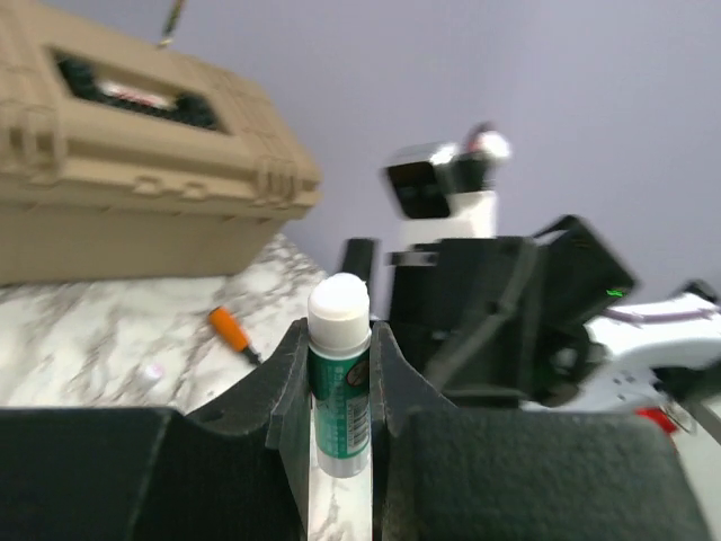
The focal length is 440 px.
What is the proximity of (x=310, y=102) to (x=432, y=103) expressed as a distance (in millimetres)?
210

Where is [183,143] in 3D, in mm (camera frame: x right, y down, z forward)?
(-177, -129, 429)

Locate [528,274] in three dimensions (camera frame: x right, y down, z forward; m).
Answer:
(0.082, -0.001, 0.220)

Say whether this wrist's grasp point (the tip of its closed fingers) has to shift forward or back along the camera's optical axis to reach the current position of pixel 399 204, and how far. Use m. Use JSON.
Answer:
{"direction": "forward", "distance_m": 0.140}

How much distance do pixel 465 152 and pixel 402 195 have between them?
0.05 metres

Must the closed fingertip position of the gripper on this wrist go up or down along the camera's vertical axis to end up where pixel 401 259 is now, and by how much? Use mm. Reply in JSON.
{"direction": "up", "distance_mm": 29}

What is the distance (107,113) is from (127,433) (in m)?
0.43

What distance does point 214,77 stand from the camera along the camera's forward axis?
0.57 metres

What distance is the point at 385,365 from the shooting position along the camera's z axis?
10.2 centimetres

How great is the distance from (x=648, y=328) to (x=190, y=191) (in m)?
0.46

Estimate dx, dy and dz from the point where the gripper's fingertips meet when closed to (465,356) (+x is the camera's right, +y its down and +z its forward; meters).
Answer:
(0.052, 0.017, 0.050)

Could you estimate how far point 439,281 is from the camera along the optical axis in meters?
0.25

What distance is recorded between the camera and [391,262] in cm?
28.7

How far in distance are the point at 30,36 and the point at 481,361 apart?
465 millimetres

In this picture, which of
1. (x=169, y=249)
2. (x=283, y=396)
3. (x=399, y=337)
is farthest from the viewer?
(x=169, y=249)

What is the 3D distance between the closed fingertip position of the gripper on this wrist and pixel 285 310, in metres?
0.57

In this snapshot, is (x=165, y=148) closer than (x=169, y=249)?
Yes

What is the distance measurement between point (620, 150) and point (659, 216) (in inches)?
4.89

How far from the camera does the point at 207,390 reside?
0.52 meters

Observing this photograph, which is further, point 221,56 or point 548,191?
point 221,56

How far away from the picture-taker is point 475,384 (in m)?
0.21

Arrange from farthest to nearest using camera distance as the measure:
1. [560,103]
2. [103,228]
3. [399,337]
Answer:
[560,103] → [103,228] → [399,337]

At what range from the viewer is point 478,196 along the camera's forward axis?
0.27m

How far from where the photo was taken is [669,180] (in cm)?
65.3

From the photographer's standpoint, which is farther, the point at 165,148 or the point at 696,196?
the point at 696,196

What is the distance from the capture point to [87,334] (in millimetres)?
473

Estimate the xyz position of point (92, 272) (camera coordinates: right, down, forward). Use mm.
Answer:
(-310, -4, 499)
